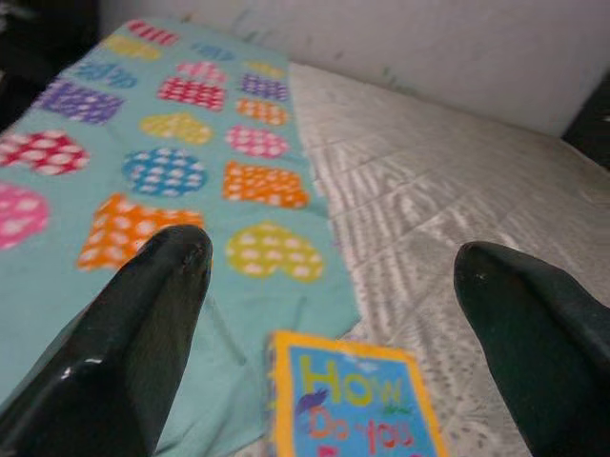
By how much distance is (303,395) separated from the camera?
1.124 ft

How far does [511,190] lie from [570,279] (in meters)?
0.993

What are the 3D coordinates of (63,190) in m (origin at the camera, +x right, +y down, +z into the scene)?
(-0.305, -0.045, 0.478)

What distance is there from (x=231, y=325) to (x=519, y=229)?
2.153 feet

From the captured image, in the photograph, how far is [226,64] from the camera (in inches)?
41.18

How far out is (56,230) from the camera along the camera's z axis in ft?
1.386

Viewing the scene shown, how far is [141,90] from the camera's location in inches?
30.34

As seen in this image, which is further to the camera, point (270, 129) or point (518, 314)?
point (270, 129)

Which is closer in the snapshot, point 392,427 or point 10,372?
point 10,372

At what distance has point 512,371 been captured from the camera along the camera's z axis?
3.05 inches

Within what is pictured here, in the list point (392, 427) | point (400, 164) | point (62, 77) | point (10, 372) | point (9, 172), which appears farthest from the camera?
point (400, 164)

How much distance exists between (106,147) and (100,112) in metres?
0.116

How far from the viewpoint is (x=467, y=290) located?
0.314 ft

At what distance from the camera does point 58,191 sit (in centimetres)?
47.5

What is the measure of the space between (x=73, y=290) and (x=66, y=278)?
1.9cm

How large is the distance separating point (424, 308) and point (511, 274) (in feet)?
1.478

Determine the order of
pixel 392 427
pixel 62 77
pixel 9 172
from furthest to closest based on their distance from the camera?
pixel 62 77 → pixel 9 172 → pixel 392 427

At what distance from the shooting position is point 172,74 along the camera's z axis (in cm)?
87.6

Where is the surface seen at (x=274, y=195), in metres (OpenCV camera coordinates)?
(-0.052, -0.048, 0.590)

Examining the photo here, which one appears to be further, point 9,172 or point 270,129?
point 270,129

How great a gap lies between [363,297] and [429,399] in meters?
0.139

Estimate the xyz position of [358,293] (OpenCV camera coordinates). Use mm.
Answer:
(63, 85, 492)

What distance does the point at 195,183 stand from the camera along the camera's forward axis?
58.1 centimetres
